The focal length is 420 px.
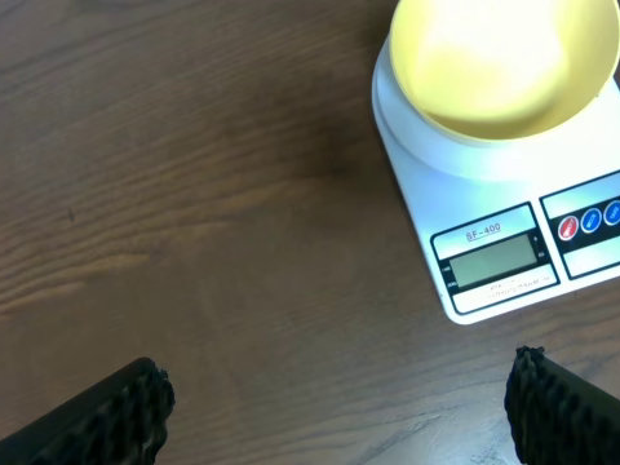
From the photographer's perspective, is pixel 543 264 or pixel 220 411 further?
pixel 220 411

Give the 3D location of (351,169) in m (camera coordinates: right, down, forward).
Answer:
(0.031, -0.046, 0.310)

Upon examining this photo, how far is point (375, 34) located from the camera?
0.321 meters

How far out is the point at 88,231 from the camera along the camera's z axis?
1.170ft

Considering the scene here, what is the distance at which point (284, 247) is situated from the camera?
0.314 m

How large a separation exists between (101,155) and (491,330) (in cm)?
33.6

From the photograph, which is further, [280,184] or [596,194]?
[280,184]

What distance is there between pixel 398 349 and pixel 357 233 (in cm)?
8.6

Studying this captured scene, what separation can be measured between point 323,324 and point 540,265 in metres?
0.150

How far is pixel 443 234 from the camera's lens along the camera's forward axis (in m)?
0.268

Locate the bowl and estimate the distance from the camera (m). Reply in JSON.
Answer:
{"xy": [504, 58], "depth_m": 0.256}

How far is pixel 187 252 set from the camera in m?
0.333

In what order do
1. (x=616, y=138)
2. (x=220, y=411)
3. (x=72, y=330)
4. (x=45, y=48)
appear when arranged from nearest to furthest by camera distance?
(x=616, y=138) < (x=220, y=411) < (x=72, y=330) < (x=45, y=48)

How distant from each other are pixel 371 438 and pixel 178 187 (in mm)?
236

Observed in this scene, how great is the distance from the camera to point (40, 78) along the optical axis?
392 mm

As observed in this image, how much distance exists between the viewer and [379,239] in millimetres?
298

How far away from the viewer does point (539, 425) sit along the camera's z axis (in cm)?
8.1

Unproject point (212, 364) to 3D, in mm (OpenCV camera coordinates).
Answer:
(-72, 98, 315)
